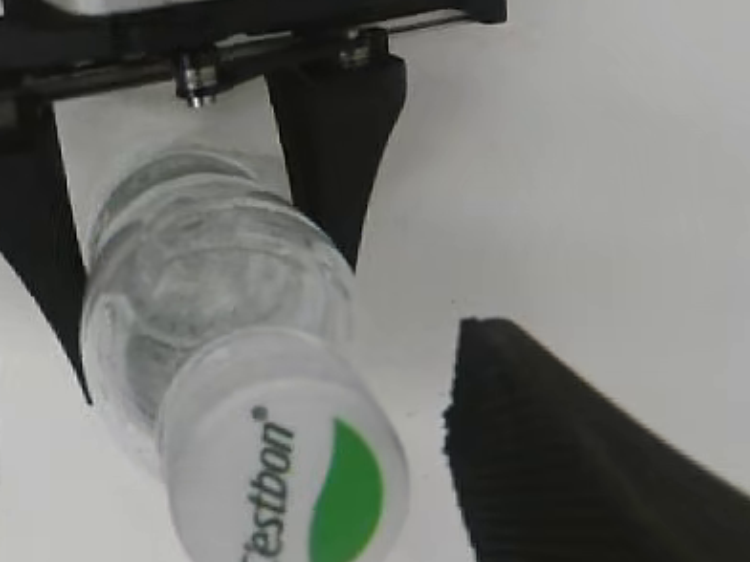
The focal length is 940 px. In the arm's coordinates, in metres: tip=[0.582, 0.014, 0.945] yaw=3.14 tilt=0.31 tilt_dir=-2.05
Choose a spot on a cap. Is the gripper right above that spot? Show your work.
Cap: pixel (295, 490)
Where the gripper would land: (228, 396)
Offset right in the image ~ 0.008 m
Offset up in the image ~ -0.012 m
Image right, in the arm's axes = (cos(yaw), sin(yaw)) = (cos(3.14), sin(3.14)) = (-1.000, 0.002)
Image up, in the arm's axes = (-sin(yaw), cos(yaw)) = (-0.002, -1.000)
Move = offset right * image right + offset up * image up = 0.008 * (-1.000, 0.002) + (-0.012) * (-0.002, -1.000) = (-0.008, 0.012) m
New position = tip + move = (0.582, 0.014) + (-0.008, 0.012) = (0.574, 0.026) m
Distance to move = sqrt((-0.008)**2 + 0.012**2) = 0.014 m
Lined up (within 0.02 m)? 0.014 < 0.02, so yes
